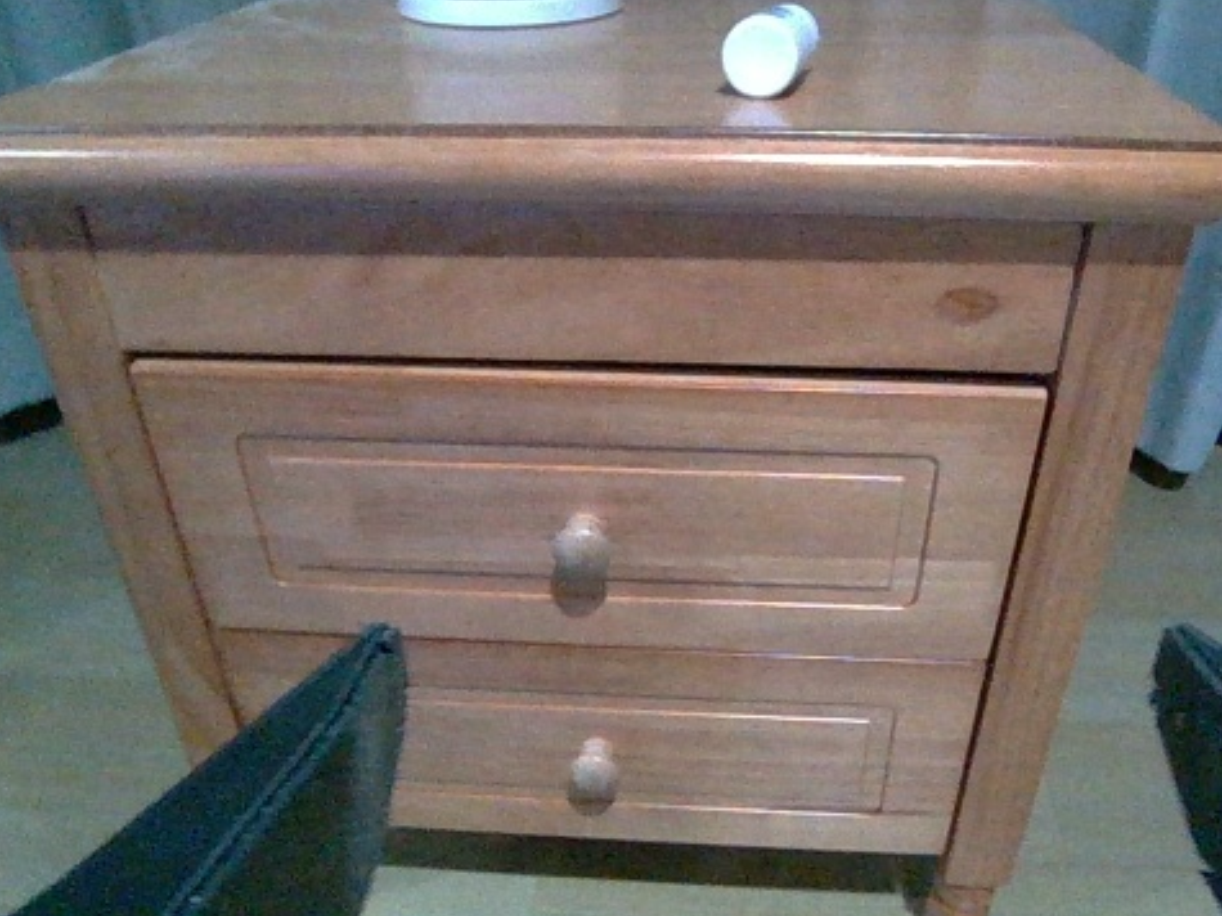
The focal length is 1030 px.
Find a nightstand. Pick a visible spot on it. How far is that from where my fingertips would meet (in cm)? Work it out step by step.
Where the fingertips would meet: at (770, 664), depth ≈ 10.0 cm
Nightstand: at (587, 322), depth ≈ 40.0 cm
Forward = object depth - fingertip depth = 40.0 - 10.0 = 30.0 cm
Right of the fingertips ≈ -4.8 cm
Down from the fingertips ≈ -6.6 cm
Straight-line distance = sqrt(forward^2 + right^2 + down^2) = sqrt(30.0^2 + (-4.8)^2 + (-6.6)^2) = 31.1 cm
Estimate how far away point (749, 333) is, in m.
0.40
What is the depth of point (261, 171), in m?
0.36
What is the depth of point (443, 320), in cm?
40.3
